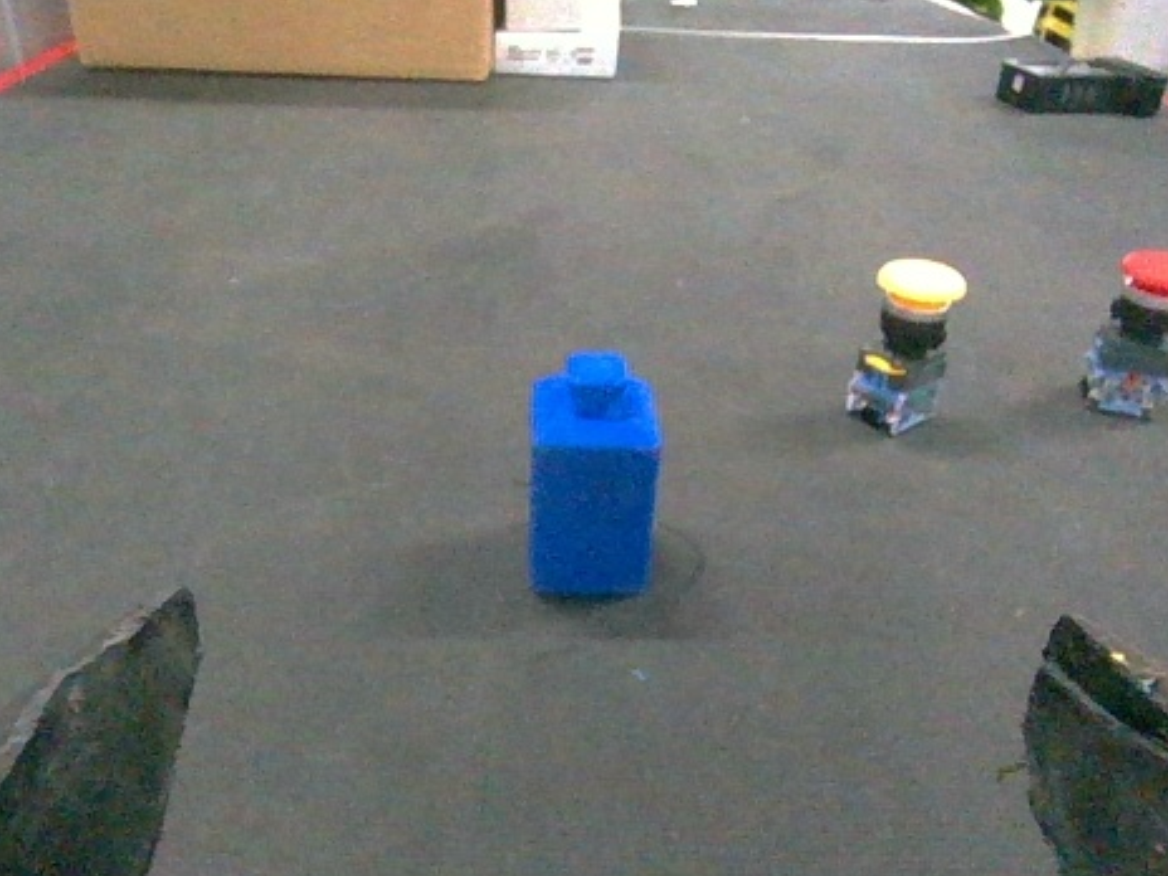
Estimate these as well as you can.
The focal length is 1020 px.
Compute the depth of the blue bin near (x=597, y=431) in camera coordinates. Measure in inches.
Maybe 14.5 inches.
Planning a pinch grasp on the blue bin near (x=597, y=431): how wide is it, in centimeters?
I'd put it at 4.6 centimeters.
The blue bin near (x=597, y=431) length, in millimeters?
Approximately 95 millimeters.
